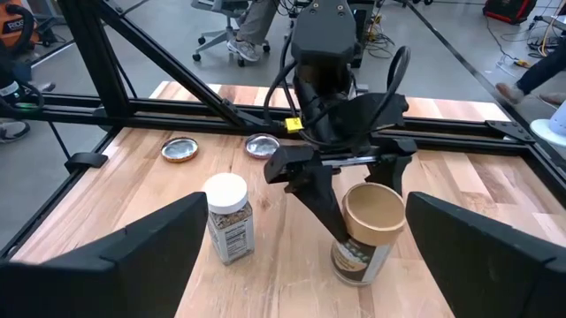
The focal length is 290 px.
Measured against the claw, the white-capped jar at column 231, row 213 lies left.
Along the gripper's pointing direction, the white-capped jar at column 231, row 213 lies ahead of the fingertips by 150 millimetres.
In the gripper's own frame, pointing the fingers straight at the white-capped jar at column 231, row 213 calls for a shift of 60 millimetres left and 95 millimetres down.
